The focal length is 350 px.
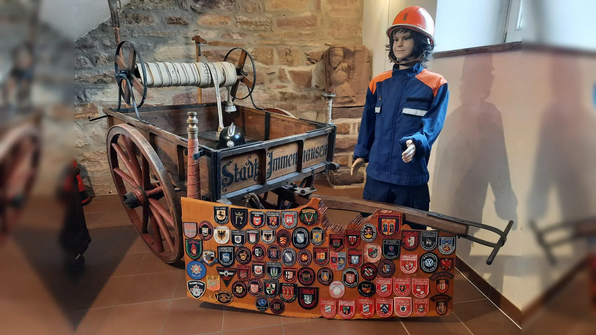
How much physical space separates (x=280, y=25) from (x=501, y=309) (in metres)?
2.86

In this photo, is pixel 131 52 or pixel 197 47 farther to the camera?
pixel 197 47

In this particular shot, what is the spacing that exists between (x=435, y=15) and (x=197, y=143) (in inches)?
60.9

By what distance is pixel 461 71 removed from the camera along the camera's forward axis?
196 centimetres

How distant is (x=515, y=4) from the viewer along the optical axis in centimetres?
189

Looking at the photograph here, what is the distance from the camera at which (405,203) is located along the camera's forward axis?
1.83 m

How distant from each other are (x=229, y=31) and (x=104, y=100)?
1264mm

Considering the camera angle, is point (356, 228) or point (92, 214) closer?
point (356, 228)

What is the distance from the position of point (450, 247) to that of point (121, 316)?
5.18ft

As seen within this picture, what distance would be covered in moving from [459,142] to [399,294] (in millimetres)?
938

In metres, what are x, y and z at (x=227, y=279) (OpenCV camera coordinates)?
(-0.33, 0.53, 1.68)

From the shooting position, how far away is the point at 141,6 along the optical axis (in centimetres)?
302

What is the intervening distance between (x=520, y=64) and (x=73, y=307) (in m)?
1.83

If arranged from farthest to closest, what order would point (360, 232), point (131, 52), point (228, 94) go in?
point (228, 94), point (131, 52), point (360, 232)

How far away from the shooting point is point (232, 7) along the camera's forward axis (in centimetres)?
323

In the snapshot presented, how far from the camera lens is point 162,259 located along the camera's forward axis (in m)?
2.02

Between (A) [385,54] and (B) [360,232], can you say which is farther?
(A) [385,54]

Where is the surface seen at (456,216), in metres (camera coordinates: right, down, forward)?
(0.93, 0.28, 2.07)

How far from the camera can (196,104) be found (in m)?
2.68

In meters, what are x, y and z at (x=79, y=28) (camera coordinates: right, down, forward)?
(-1.67, -1.06, 2.70)

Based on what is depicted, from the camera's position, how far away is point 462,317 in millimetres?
1732

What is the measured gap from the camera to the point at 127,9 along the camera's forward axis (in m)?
2.99

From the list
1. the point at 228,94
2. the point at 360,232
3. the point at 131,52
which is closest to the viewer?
the point at 360,232
